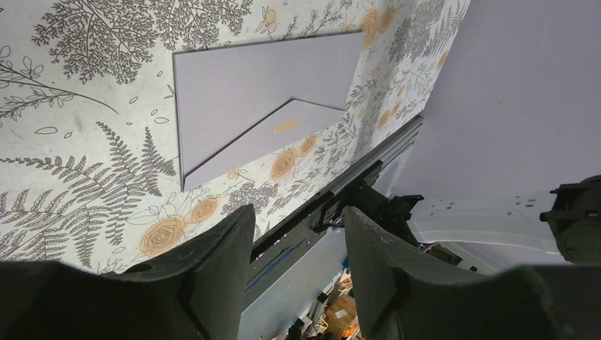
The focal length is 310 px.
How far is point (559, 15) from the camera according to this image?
0.520 m

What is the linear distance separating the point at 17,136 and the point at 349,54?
279 mm

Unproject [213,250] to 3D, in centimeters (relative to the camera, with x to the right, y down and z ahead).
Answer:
(-2.5, 2.2, 8.7)

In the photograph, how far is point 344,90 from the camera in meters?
0.351

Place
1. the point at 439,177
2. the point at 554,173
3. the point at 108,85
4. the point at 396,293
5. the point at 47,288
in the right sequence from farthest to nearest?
the point at 439,177 → the point at 554,173 → the point at 108,85 → the point at 396,293 → the point at 47,288

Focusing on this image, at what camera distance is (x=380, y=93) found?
45.8 cm

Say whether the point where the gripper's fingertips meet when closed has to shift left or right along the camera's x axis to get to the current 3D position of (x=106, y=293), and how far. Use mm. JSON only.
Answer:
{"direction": "left", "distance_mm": 25}

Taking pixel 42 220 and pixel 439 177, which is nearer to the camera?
pixel 42 220

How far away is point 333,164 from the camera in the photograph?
0.462 m

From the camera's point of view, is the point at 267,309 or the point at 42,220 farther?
the point at 267,309

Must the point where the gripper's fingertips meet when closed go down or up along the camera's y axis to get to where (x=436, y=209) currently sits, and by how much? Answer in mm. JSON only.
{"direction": "down", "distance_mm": 38}

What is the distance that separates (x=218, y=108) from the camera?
0.735ft

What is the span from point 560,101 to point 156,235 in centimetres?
71.7

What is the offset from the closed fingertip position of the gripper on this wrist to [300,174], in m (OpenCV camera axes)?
(0.000, -0.017, 0.244)

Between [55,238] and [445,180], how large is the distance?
0.822 meters

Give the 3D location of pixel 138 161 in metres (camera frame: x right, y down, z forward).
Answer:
(-0.107, -0.008, 0.198)

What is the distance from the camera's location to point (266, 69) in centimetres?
24.0

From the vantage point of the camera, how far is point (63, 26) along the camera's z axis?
0.435 feet

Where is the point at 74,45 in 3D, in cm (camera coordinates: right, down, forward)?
(-10.5, -5.9, 13.9)

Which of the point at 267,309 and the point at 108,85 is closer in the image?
the point at 108,85

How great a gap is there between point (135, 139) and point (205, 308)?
14.8 cm

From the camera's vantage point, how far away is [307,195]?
1.465 feet

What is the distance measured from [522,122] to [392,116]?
30.3 centimetres

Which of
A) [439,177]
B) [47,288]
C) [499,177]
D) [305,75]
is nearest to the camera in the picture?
[47,288]

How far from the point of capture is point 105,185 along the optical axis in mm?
188

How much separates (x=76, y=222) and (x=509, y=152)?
0.779m

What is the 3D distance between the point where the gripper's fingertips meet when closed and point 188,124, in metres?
0.112
